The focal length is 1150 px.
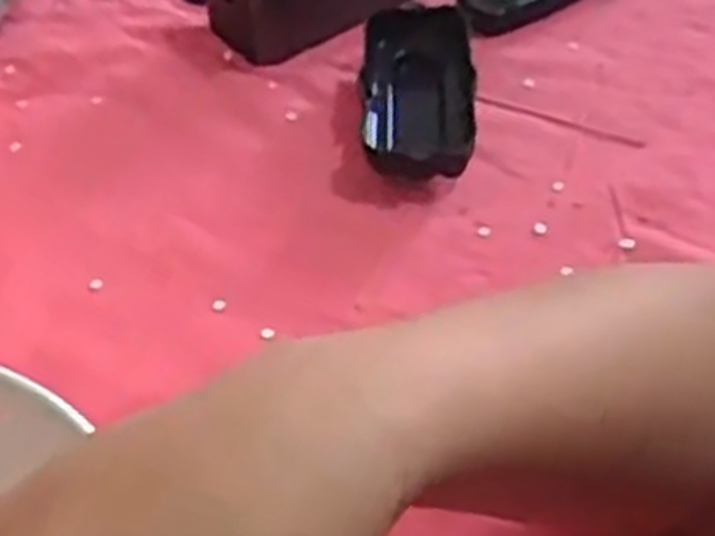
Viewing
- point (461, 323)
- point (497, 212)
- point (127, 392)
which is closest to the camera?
point (461, 323)

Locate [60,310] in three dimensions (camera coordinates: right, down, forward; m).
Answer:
(-0.127, 0.018, 0.491)

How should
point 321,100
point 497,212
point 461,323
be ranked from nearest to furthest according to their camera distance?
point 461,323
point 497,212
point 321,100

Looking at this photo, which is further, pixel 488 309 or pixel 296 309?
pixel 296 309

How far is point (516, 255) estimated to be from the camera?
49.9 cm

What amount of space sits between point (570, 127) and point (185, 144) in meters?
0.19

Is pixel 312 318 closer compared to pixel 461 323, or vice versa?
pixel 461 323

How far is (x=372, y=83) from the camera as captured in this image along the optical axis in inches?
22.93

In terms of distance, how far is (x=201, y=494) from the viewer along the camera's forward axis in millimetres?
223

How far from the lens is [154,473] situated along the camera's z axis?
0.750 ft

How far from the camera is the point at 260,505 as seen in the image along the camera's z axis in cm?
22.3

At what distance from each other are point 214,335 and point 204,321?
1.1cm

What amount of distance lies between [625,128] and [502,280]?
0.12 meters

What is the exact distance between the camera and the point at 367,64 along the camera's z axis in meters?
0.58

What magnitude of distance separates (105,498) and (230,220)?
0.30 metres

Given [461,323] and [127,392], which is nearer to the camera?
[461,323]

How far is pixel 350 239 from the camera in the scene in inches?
19.94

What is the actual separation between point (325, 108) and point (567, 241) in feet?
0.47

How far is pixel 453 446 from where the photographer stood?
0.822ft

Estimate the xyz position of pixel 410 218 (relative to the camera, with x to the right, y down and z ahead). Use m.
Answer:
(0.024, -0.022, 0.519)

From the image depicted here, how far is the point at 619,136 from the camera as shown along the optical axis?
55.9cm

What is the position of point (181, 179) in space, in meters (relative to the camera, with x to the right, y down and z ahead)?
(-0.083, -0.042, 0.541)

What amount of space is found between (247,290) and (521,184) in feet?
0.45
